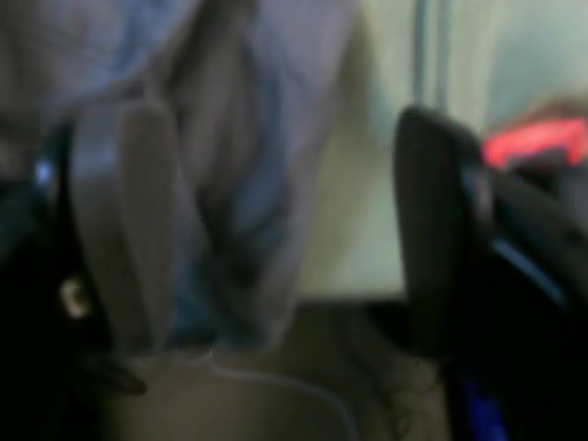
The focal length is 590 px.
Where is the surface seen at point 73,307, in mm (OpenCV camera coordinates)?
(-33, 13, 89)

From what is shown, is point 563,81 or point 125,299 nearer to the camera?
point 125,299

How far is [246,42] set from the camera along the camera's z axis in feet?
0.472

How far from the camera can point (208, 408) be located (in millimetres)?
934

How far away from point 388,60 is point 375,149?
0.025 metres

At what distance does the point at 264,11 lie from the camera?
0.144 metres

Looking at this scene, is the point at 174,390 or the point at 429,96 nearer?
the point at 429,96

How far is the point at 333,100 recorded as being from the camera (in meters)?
0.148

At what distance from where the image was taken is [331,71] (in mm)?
146

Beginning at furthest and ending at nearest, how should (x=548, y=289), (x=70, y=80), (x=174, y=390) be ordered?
1. (x=174, y=390)
2. (x=70, y=80)
3. (x=548, y=289)

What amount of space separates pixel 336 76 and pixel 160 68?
0.043 metres

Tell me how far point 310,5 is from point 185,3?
31 millimetres

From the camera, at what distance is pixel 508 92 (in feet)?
0.545

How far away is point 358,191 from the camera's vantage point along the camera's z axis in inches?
6.49

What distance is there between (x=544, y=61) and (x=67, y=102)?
0.130 m

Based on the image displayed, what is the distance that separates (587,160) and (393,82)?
5.6 centimetres

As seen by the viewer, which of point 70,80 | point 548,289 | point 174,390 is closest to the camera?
point 548,289

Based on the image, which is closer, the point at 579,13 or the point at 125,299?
the point at 125,299

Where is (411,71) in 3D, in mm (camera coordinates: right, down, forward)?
(32, -41, 163)

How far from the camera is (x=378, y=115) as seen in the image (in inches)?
6.40

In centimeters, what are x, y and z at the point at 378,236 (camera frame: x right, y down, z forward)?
(2.3, 0.4, 16.7)

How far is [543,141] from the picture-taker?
16.6 cm
